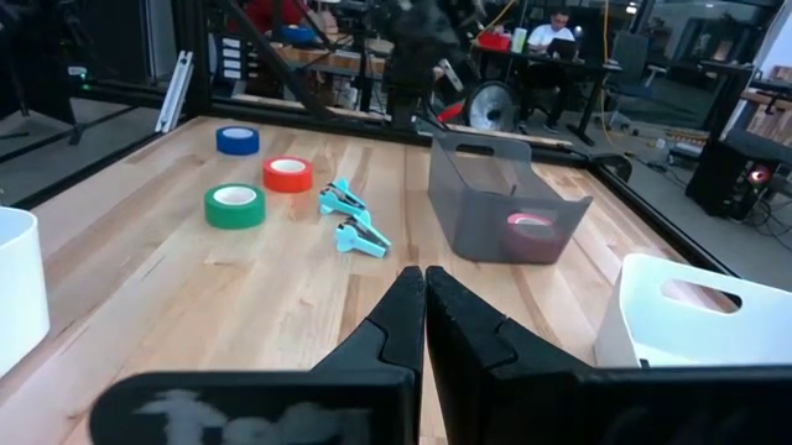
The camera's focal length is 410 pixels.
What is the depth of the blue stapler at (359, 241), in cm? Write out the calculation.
Real size ≈ 3.8 cm
Edge pixels: (345, 252), (375, 230)
Size in the image = √((375 − 345)² + (252 − 230)²) = 37 px
Distance = focal length × real size ÷ size in the image = 410 × 3.8 ÷ 37 = 42.1 cm
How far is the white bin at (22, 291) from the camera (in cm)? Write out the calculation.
Real size ≈ 9.0 cm
Edge pixels: (24, 211), (24, 356)
Size in the image = 356 − 211 = 145 px
Distance = focal length × real size ÷ size in the image = 410 × 9.0 ÷ 145 = 25.4 cm
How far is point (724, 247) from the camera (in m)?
2.33
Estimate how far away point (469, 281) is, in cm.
39.1
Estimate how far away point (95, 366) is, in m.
0.25
